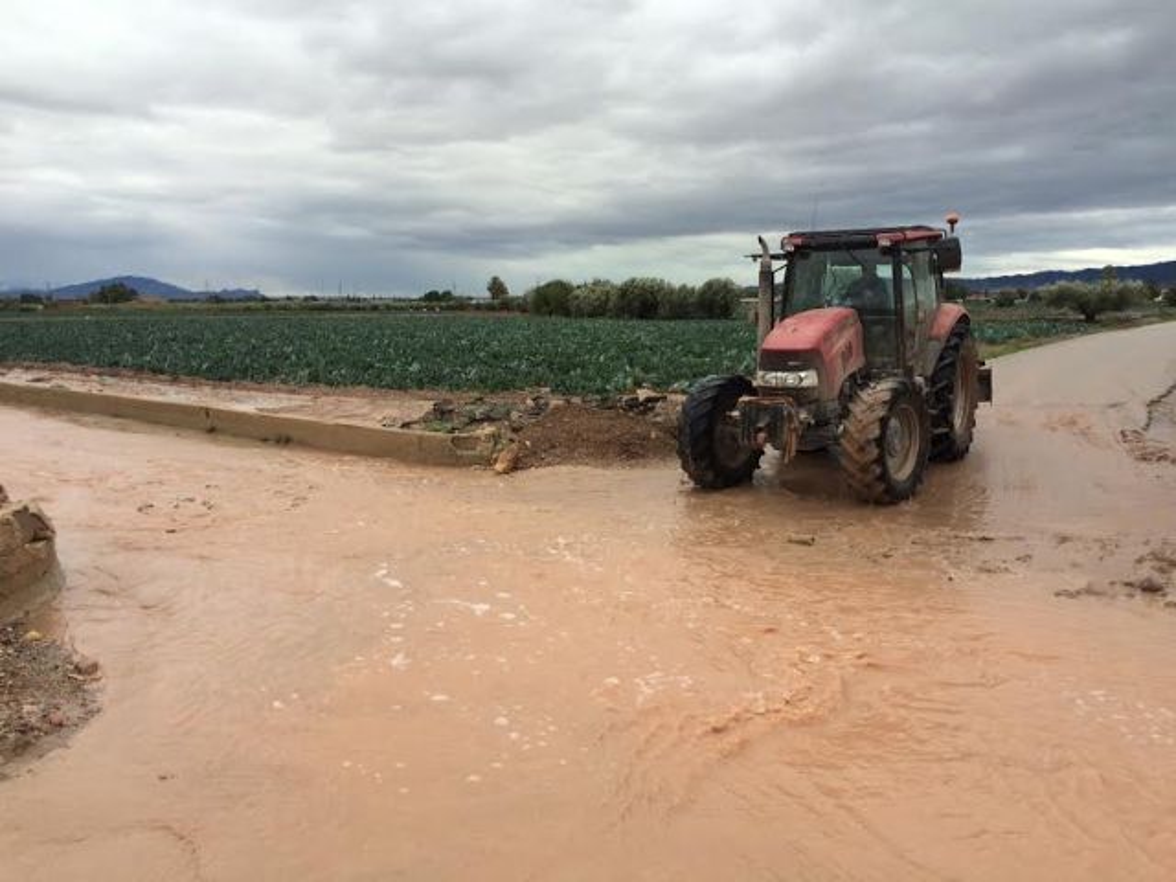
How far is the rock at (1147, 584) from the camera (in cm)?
679.7
